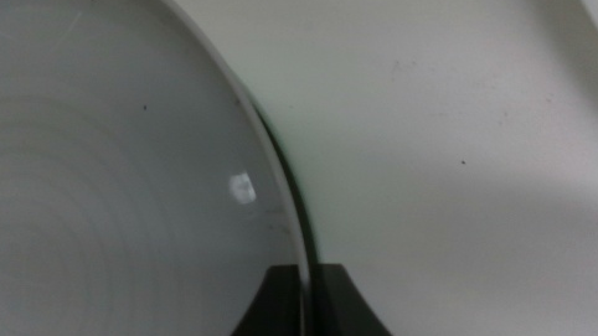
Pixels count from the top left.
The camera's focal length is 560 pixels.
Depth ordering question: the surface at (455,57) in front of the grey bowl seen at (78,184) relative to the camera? yes
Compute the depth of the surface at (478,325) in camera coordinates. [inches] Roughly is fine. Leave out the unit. 6
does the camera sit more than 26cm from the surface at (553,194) no
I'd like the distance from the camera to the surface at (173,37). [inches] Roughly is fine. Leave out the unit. 7
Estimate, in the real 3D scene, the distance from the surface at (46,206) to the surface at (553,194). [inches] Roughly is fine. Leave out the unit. 6
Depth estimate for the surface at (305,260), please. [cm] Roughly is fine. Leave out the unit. 14
